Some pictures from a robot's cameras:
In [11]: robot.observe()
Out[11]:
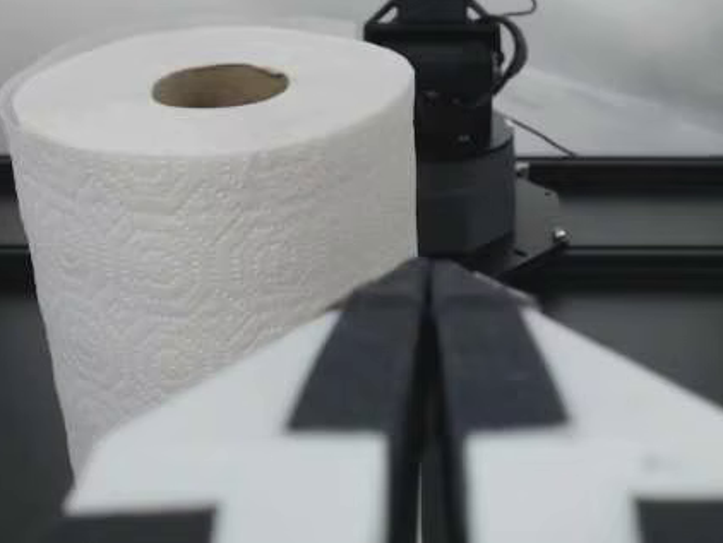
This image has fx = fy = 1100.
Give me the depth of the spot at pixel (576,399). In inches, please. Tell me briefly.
Close to 2.9 inches.
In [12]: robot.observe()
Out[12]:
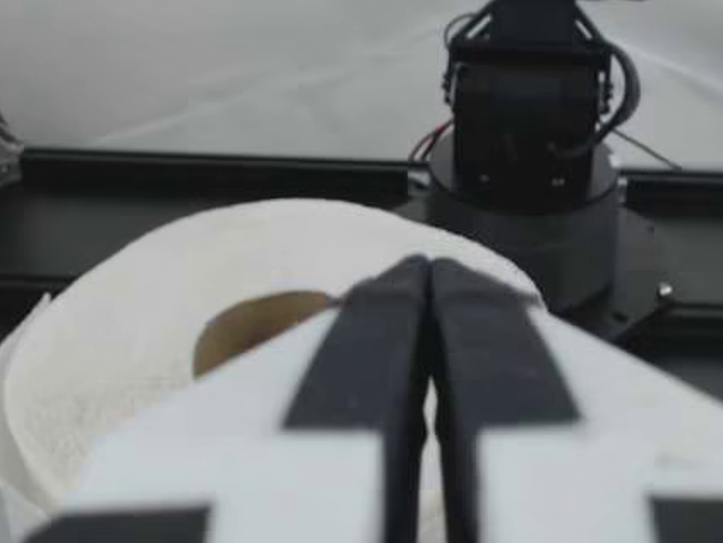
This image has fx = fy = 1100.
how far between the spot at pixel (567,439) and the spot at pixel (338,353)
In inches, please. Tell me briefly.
Best guess: 0.8 inches.
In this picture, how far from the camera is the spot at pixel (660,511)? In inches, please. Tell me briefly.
About 2.4 inches from the camera.
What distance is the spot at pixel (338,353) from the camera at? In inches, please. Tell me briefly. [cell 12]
3.3 inches from the camera.
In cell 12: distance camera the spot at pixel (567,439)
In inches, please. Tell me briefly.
It's about 2.7 inches away.
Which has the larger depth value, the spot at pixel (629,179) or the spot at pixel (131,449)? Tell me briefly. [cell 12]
It would be the spot at pixel (629,179).
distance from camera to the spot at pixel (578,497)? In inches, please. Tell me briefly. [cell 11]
Close to 2.5 inches.
